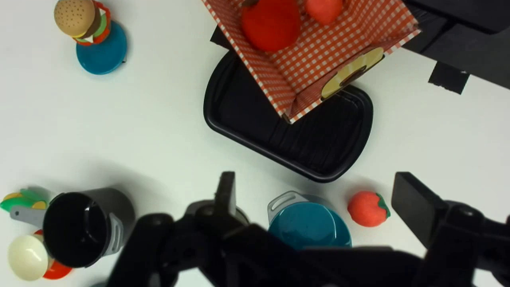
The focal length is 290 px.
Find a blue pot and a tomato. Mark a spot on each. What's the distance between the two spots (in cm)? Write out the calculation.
Blue pot: pixel (305, 223), depth ≈ 40.6 cm
Tomato: pixel (368, 209), depth ≈ 41.3 cm
Offset in the image plane ≈ 9.3 cm
Depth offset = 41.3 - 40.6 = 0.7 cm
Total distance = sqrt(offset in the image plane^2 + depth offset^2) = sqrt(9.3^2 + 0.7^2) = 9.3 cm
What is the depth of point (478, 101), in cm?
42.7
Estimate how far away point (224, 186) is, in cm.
13.7
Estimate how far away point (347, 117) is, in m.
0.45
